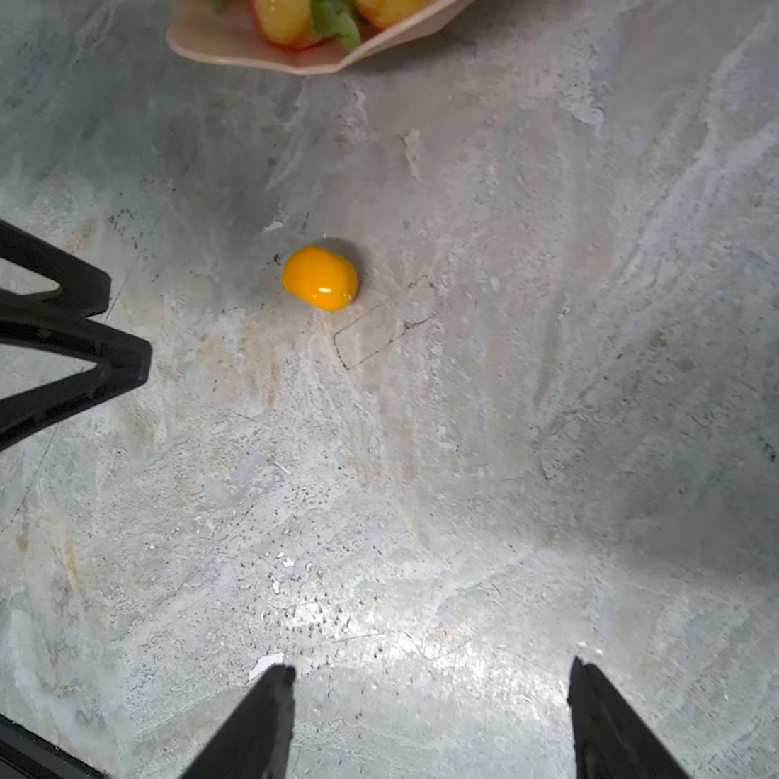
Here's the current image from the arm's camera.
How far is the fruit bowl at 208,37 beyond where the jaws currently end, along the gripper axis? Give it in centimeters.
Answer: 17.4 centimeters from the fingertips.
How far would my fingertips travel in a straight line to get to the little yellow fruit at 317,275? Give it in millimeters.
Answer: About 169 millimeters from the little yellow fruit at 317,275.
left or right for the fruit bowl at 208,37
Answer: I'm going with left.
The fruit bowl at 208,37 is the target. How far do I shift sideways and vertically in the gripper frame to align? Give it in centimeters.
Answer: Aligning the claw with the fruit bowl at 208,37 in gripper coordinates takes 8.8 centimeters to the left and 13.1 centimeters up.
